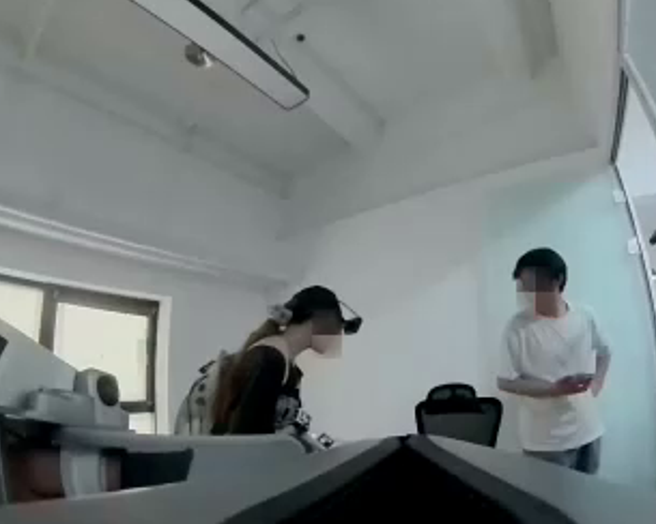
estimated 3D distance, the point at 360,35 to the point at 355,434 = 2.93m.
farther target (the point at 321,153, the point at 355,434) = The point at 321,153.
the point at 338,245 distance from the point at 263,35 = 1.69m.
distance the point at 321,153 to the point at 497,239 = 1.95m.
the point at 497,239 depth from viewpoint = 1.90m.
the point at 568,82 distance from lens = 1.75m.
